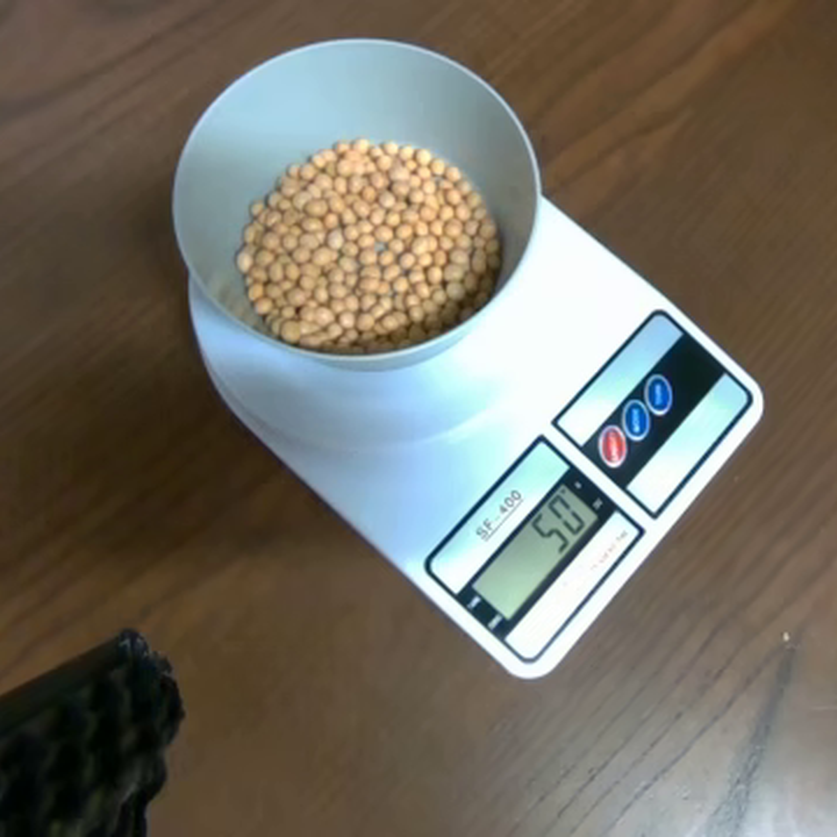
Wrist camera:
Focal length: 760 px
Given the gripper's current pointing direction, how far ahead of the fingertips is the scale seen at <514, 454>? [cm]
Estimated 18.5 cm.
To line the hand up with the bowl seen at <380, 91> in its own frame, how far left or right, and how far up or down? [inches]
Move 2.2 in left and 2.3 in up.
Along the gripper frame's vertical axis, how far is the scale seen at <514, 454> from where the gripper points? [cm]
It's 6.8 cm down in the gripper's frame.
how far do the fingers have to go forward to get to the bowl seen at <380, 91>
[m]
Roughly 0.235 m ahead of the tips.
